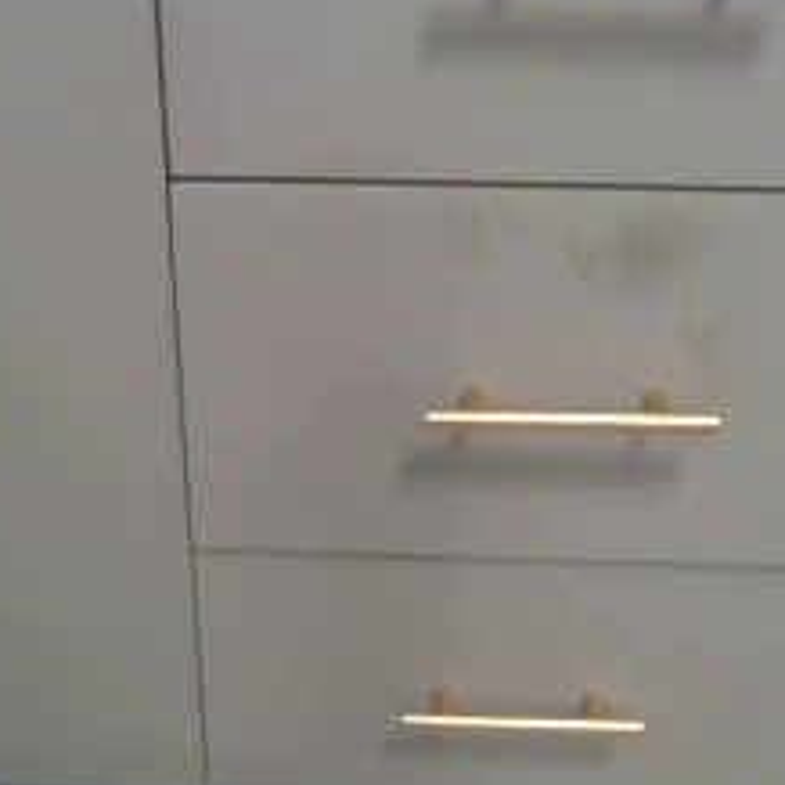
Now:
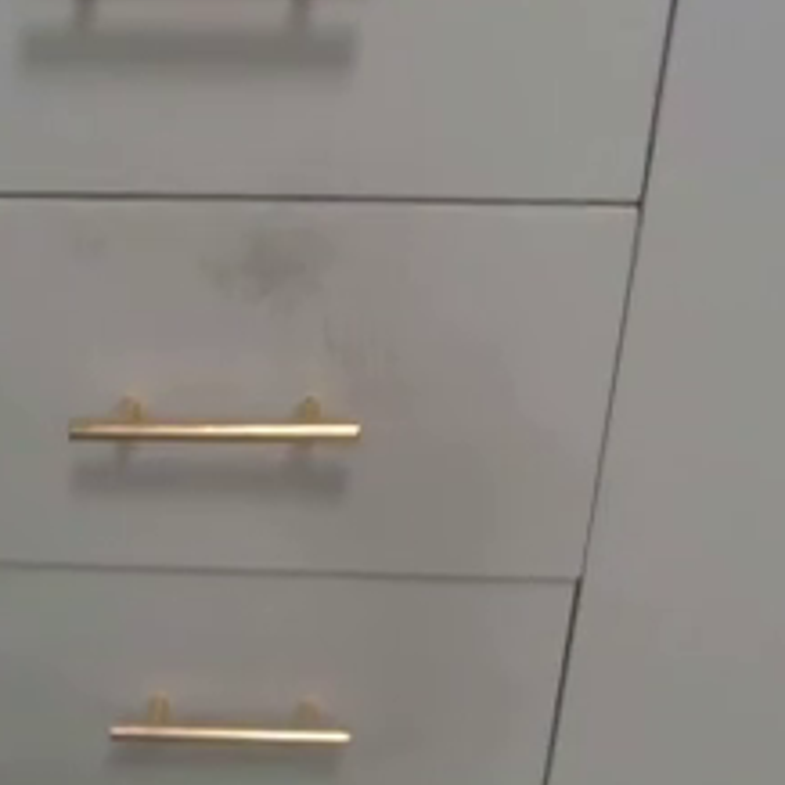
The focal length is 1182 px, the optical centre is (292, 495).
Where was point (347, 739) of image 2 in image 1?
[640, 730]
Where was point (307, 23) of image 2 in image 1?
[721, 14]
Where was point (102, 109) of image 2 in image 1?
[502, 99]
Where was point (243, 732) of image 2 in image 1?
[520, 723]
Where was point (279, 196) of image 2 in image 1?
[663, 187]
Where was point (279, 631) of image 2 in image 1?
[575, 622]
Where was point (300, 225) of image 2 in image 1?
[680, 216]
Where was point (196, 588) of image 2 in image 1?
[500, 579]
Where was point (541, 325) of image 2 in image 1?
out of view
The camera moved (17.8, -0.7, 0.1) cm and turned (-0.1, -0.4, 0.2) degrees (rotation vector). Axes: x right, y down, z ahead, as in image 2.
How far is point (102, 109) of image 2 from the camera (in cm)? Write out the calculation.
Match in image 1: (502, 99)
Lens distortion: small
Corrected for the turn = (502, 99) rotated by (0.1, 0.4, -0.2) degrees = (509, 95)
Parallax in x = 509 - 102 = 407 px
Pixels from centre = 509 - 292 = 217 px
Depth = (focal length * move right - pixels from centre * move ahead) / parallax = (1182 * 17.8 - 217 * 0.1) / 407 = (21039.6 - 21.7) / 407 = 21017.9 / 407 = 51.6 cm
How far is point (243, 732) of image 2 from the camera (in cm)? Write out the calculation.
Match in image 1: (520, 723)
Lens distortion: small
Corrected for the turn = (520, 723) rotated by (0.1, 0.4, -0.2) degrees = (529, 720)
Parallax in x = 529 - 243 = 286 px
Pixels from centre = 529 - 292 = 237 px
Depth = (focal length * move right - pixels from centre * move ahead) / parallax = (1182 * 17.8 - 237 * 0.1) / 286 = (21039.6 - 23.7) / 286 = 21015.9 / 286 = 73.5 cm
